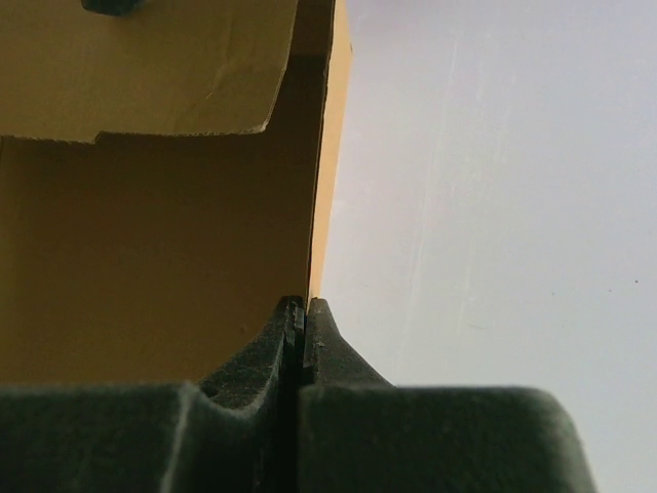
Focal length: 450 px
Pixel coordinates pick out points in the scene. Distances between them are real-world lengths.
Point (121, 211) and point (175, 268) are 0.038 meters apart.
In the comparison between point (287, 159) and point (510, 68), the closer to the camera is point (287, 159).
Point (422, 336) lies at roughly 0.599 meters from the camera.
From the lens, point (121, 211) is about 0.206 meters away.
Between point (456, 402) and point (175, 268), the greater distance from the camera belongs to point (175, 268).
Measured in 3D, the distance from point (456, 402) to point (204, 252) is 0.178 meters.
As the crow flies, point (510, 68) to point (422, 336) is 0.371 meters.
Along the camera's viewing axis, point (204, 252) is 0.199 meters out.
